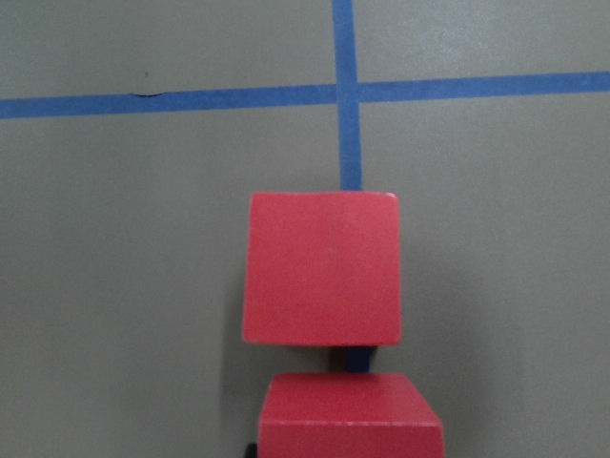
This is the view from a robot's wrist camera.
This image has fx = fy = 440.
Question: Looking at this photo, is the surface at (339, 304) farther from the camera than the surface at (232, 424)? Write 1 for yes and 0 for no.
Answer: 0

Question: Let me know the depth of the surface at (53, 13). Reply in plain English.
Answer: It's roughly 0.224 m from the lens.

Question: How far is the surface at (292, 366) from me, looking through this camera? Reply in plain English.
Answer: Its depth is about 0.187 m.

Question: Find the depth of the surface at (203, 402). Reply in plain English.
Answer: It's about 0.186 m away.

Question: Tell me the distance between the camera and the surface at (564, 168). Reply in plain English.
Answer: The depth is 0.196 m.

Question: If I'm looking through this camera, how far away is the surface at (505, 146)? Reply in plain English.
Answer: Roughly 0.199 m.

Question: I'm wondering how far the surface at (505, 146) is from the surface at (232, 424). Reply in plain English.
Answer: Approximately 0.171 m.

